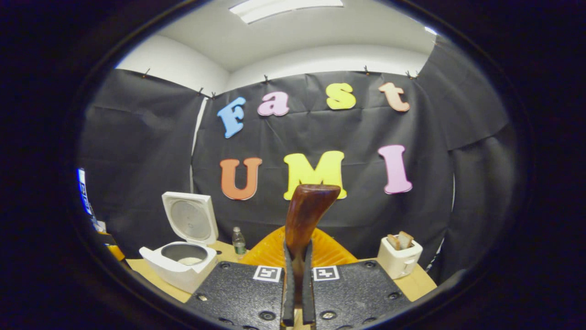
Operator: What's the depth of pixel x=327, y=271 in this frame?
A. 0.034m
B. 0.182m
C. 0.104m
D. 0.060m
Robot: D
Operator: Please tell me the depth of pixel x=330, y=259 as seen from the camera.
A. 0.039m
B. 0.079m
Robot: B
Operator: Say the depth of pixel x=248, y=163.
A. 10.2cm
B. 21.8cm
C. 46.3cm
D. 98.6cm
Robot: D
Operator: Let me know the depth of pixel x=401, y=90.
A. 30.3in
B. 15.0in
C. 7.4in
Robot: A
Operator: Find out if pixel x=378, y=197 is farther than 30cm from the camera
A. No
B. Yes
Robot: B
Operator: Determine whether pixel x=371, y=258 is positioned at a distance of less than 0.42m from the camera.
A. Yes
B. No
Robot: B
